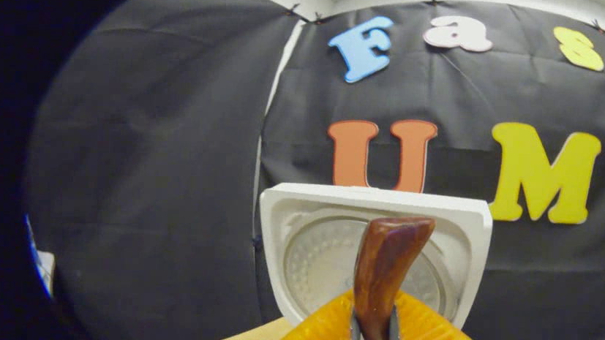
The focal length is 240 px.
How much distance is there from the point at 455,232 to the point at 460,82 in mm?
646

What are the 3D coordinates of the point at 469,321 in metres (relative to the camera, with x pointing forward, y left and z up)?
(0.437, -0.479, -0.531)

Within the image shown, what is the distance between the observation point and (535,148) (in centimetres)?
39.7

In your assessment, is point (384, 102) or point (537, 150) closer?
point (537, 150)

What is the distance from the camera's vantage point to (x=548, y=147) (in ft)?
1.207

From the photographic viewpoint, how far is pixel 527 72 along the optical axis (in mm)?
406

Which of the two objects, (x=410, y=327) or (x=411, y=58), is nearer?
(x=410, y=327)

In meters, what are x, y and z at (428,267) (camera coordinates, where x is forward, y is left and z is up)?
(0.158, -0.101, -0.092)

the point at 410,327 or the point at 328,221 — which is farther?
the point at 328,221

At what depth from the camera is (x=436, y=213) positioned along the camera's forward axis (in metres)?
0.148

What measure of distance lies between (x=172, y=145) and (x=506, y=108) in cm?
114.4

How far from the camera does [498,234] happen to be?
45.0 centimetres

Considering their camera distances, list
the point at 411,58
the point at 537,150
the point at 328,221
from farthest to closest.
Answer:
the point at 411,58, the point at 537,150, the point at 328,221

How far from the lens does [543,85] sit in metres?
0.371

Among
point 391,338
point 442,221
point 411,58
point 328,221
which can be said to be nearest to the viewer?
point 391,338

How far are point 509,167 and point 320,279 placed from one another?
588mm

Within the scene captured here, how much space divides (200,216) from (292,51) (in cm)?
89.3

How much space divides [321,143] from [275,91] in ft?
1.294

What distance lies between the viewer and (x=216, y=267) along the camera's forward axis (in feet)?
2.432

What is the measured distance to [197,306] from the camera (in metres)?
0.754

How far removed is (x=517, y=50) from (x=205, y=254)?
1.348 meters

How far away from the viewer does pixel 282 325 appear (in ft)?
1.680

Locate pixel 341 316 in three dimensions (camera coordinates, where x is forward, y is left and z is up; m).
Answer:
(0.096, -0.015, -0.083)
